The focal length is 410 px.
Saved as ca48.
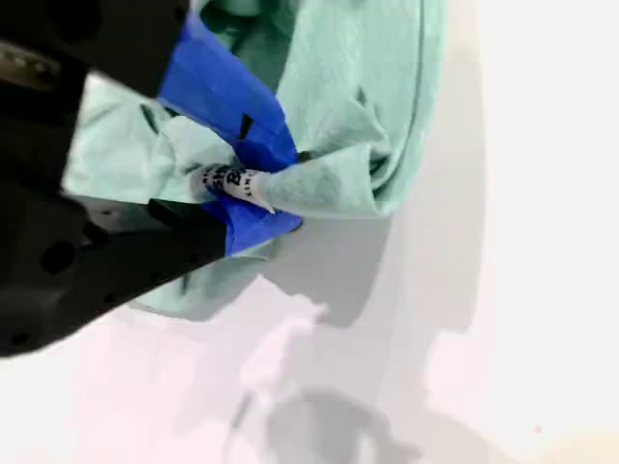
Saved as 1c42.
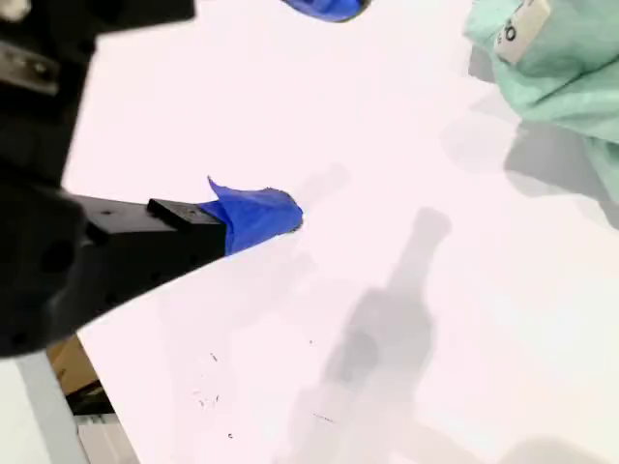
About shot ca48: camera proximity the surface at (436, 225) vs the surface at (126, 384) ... the surface at (436, 225)
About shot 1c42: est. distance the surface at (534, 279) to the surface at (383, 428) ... 0.087 metres
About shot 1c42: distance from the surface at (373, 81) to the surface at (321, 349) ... 0.156 metres
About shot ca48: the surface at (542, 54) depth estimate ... 0.160 metres
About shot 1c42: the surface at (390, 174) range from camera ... 0.202 metres
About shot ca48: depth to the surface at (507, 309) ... 0.149 metres
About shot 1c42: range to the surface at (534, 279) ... 0.152 metres
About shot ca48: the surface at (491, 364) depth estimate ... 0.147 metres
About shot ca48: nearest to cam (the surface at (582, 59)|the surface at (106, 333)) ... the surface at (582, 59)
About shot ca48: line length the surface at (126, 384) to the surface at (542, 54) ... 0.254 metres
